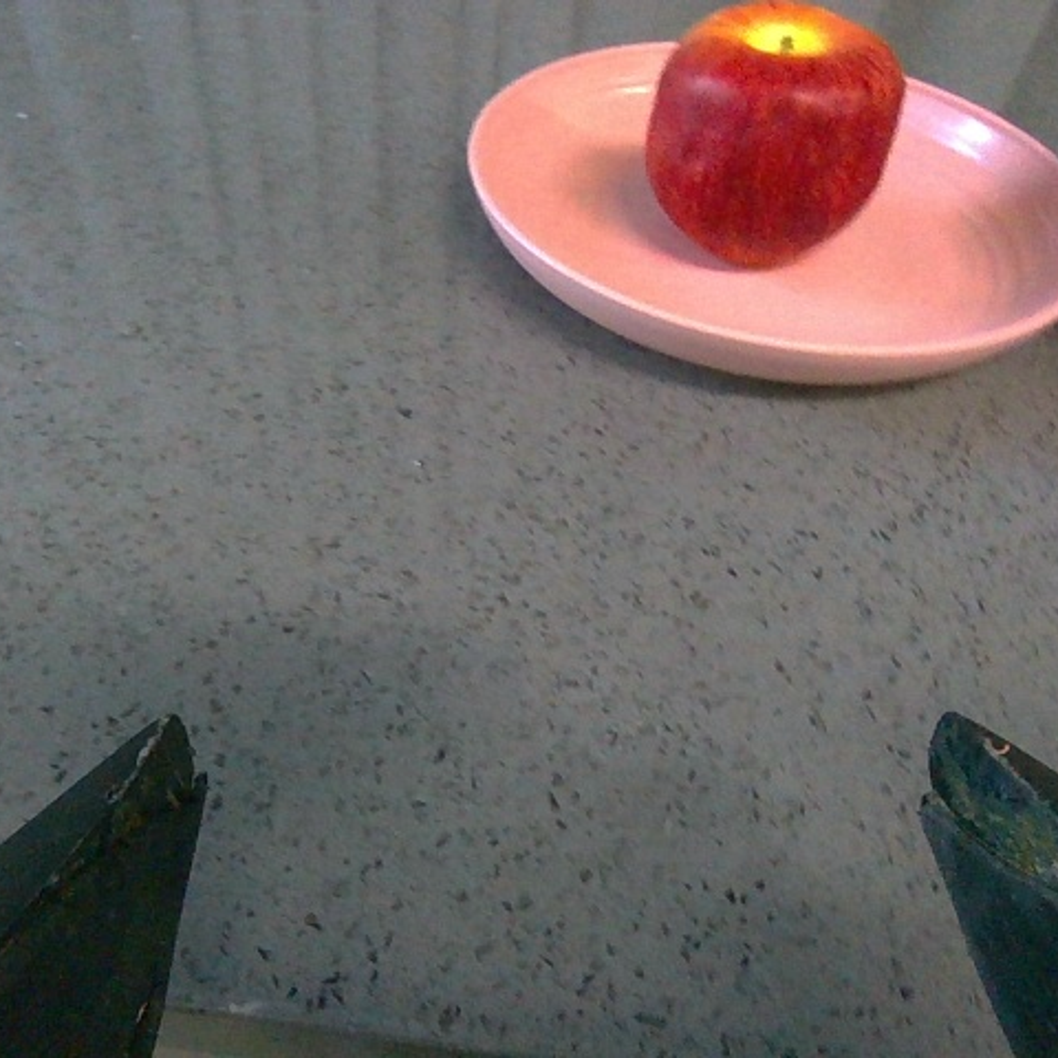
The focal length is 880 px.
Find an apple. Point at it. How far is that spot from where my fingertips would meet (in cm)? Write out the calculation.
Where the fingertips would meet: at (541, 727), depth ≈ 10.2 cm
Apple: at (770, 131), depth ≈ 23.6 cm
Ahead = object depth - fingertip depth = 23.6 - 10.2 = 13.4 cm
Right of the fingertips ≈ 7.4 cm
Down from the fingertips ≈ -13.2 cm
Total distance = √(ahead² + right² + down²) = √(13.4² + 7.4² + (-13.2)²) = 20.2 cm
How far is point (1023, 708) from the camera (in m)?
0.183
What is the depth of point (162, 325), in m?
0.264
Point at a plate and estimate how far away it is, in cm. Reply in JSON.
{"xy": [977, 243], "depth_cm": 29.1}
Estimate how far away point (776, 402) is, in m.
0.246
